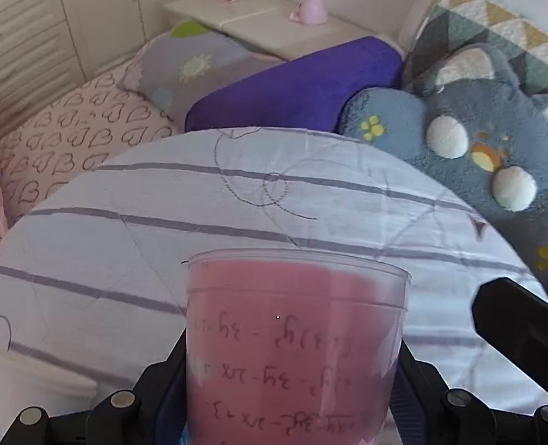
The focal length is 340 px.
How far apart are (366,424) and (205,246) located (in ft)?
0.647

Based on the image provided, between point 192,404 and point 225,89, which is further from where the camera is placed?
point 225,89

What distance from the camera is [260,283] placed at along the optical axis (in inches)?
2.92

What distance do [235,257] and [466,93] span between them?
2.412 ft

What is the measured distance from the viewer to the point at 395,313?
7.9 cm

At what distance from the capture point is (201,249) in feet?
0.813

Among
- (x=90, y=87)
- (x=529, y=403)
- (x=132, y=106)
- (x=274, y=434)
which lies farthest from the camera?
(x=90, y=87)

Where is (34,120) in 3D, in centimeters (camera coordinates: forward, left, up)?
(107.7, 98.3, 43.7)

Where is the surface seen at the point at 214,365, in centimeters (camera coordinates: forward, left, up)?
(7.6, 1.5, -3.5)

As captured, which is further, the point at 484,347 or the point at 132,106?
the point at 132,106

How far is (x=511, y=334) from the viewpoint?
0.225 feet

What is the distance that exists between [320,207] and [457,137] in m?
0.511

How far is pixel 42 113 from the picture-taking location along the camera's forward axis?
1103 millimetres

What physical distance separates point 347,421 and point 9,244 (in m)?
0.325

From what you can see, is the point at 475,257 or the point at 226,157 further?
the point at 226,157

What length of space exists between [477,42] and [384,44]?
249 millimetres

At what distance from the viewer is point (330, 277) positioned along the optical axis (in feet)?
0.240

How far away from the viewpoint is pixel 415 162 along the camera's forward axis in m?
0.702

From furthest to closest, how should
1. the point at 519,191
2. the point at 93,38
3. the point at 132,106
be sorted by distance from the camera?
the point at 93,38 > the point at 132,106 > the point at 519,191

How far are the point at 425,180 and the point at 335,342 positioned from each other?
0.893ft

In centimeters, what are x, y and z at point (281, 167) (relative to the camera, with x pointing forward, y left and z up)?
(29.7, -0.6, 4.9)

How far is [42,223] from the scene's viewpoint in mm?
260

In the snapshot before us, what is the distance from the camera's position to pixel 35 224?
0.853 ft
